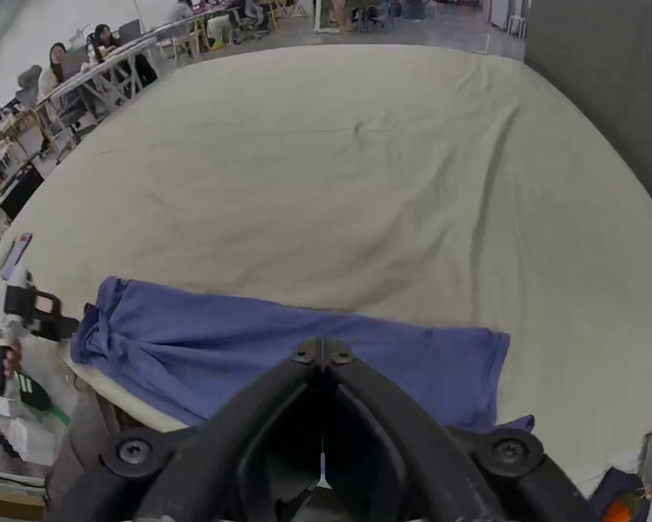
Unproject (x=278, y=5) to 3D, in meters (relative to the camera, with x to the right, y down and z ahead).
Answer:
(-0.935, -5.010, 3.686)

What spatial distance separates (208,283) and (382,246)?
24.3 centimetres

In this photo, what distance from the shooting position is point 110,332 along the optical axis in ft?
0.96

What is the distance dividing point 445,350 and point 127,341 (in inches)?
14.91

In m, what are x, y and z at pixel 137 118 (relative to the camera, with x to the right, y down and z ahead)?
(-0.733, -0.521, 0.780)

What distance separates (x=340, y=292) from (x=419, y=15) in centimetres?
627.7

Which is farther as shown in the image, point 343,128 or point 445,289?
point 343,128

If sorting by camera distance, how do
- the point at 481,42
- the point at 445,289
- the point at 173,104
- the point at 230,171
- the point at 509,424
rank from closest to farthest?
1. the point at 509,424
2. the point at 445,289
3. the point at 230,171
4. the point at 173,104
5. the point at 481,42

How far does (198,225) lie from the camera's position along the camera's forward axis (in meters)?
0.42

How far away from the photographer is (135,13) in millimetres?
4155

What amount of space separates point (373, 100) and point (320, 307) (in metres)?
0.56

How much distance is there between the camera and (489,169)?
42.6 cm

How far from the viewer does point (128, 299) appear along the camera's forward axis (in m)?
0.32

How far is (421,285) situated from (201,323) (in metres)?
0.28

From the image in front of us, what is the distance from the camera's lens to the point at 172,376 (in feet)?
0.87

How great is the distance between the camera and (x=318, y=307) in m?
0.32

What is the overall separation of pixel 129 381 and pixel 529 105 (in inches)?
42.79

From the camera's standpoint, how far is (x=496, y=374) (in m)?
0.24

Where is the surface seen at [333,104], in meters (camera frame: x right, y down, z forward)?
(0.022, -0.397, 0.616)

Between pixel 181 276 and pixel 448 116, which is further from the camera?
pixel 448 116

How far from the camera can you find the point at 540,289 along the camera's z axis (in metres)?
0.29

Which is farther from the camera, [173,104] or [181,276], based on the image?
[173,104]

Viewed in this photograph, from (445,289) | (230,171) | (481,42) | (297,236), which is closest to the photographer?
(445,289)
